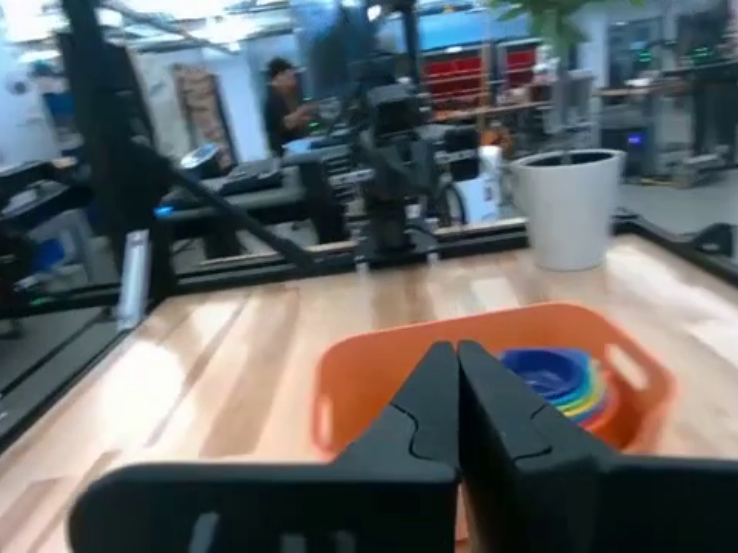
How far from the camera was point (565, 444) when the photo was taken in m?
0.062

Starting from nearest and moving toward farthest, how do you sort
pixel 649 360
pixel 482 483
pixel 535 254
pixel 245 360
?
pixel 482 483, pixel 649 360, pixel 245 360, pixel 535 254

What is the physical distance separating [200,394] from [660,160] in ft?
16.777

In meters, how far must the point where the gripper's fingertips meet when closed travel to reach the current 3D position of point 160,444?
0.392

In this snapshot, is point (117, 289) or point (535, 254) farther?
point (117, 289)

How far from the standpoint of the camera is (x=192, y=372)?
0.541 metres

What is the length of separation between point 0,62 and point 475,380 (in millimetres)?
4324

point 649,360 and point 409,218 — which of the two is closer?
point 649,360

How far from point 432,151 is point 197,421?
1.222ft

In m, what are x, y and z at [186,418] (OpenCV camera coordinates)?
(-0.163, 0.128, 0.460)

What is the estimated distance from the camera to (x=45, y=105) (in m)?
3.639

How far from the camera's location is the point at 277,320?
2.091ft

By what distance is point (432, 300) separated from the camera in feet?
2.060

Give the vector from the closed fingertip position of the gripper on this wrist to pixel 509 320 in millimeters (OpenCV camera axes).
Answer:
(92, 14, 273)

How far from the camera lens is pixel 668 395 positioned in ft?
0.874

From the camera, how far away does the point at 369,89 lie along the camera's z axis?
23.71 inches

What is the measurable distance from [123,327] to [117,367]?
4.83 inches

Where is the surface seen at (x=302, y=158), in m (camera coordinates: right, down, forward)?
(-0.151, -0.270, 1.168)

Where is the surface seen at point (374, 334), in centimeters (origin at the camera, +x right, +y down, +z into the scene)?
(0.5, 4.4, 38.2)

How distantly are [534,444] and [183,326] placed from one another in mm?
660

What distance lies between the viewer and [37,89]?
359.9 centimetres

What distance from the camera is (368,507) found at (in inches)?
1.35

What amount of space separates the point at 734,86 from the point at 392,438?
5497 mm

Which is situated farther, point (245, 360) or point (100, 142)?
point (100, 142)

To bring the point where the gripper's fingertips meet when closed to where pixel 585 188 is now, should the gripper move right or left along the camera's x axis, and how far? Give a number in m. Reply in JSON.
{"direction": "right", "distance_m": 0.251}

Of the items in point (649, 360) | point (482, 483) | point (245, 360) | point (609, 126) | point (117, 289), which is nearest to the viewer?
point (482, 483)

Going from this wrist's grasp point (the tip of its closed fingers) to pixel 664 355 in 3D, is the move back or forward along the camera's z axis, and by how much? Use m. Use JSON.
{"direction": "forward", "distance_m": 0.321}
